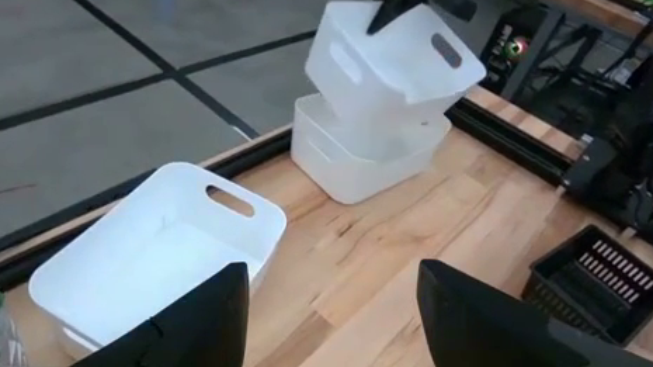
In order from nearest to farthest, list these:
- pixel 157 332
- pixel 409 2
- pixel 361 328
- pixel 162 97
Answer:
pixel 157 332 → pixel 361 328 → pixel 409 2 → pixel 162 97

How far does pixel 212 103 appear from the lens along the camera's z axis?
2.24 m

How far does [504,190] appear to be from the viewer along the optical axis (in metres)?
0.71

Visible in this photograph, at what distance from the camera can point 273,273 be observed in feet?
1.57

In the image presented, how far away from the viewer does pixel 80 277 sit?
0.38 metres

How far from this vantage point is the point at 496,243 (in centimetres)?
61.3

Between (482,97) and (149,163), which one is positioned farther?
(149,163)

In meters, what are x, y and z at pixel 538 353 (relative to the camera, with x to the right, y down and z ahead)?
(0.029, 0.023, 0.063)

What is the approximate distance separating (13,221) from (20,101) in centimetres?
72.1

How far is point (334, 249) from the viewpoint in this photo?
528 mm

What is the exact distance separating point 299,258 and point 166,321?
438 mm

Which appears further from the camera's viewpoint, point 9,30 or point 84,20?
point 84,20

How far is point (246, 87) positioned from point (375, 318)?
2117mm

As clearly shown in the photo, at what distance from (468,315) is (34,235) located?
464 millimetres

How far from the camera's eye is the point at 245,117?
222.3 cm

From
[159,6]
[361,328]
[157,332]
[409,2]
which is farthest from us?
[159,6]

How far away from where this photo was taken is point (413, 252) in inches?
22.01

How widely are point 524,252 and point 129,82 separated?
2102 mm

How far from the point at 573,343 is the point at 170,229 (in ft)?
1.52

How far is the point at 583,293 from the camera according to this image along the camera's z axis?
58.0 cm

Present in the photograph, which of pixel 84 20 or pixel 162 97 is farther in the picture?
pixel 84 20

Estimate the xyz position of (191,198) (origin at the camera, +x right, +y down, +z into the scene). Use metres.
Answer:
(-0.143, 0.016, 0.472)

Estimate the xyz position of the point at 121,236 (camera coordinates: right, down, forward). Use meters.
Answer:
(-0.196, 0.051, 0.417)
